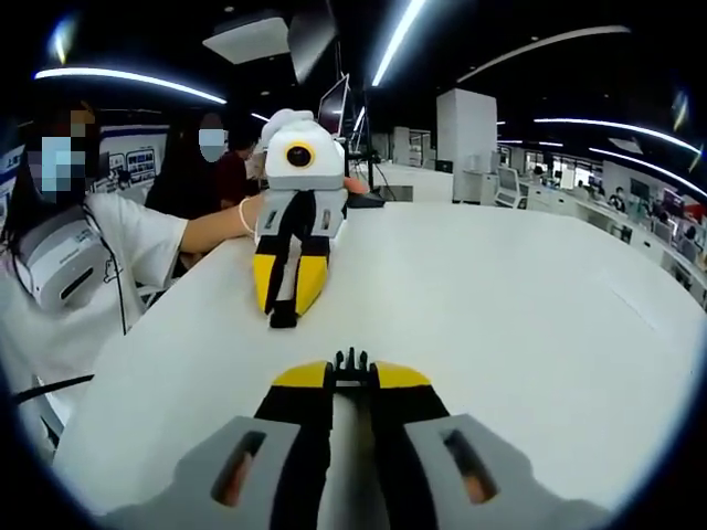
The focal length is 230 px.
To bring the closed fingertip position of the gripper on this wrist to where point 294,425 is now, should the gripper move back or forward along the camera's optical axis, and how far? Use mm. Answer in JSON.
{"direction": "back", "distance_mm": 73}

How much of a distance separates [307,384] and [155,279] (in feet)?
1.624

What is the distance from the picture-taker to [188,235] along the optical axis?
1.252 feet

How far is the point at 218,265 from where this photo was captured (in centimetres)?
27.5

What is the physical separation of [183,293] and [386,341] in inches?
8.72

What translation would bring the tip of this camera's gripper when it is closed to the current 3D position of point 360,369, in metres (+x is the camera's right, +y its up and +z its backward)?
(-0.007, -0.007, 0.000)

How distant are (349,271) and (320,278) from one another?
67mm

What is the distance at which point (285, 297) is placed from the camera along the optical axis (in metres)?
0.205

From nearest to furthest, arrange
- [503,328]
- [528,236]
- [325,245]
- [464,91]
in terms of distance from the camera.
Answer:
[503,328] < [325,245] < [528,236] < [464,91]

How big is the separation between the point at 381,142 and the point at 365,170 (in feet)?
12.248

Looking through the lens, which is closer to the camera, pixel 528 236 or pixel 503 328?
pixel 503 328

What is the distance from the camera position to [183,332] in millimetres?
154

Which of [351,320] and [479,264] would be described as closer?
[351,320]

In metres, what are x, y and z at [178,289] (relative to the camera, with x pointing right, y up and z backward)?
(-0.204, -0.031, -0.216)

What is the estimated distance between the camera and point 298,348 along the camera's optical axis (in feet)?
0.490

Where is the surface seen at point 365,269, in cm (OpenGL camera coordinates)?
(1.3, -0.7, -25.4)

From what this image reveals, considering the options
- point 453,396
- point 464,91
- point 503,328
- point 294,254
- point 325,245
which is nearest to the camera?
point 453,396

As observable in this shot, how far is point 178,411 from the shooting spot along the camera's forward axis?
8.8 cm

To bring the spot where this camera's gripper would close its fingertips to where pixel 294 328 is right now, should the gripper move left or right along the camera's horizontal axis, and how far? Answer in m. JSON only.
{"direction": "left", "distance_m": 0.056}

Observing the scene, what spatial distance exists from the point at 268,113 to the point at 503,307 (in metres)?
6.344

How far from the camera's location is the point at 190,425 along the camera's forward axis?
0.270ft

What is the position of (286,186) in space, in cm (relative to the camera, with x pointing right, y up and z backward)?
(-6.9, 8.0, -22.7)

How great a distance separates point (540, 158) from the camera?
3.638 m

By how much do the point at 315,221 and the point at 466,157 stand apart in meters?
4.851

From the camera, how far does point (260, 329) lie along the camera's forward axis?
16.5 cm

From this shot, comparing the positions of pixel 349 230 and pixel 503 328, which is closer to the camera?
pixel 503 328

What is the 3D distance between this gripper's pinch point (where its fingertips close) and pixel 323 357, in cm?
3.5
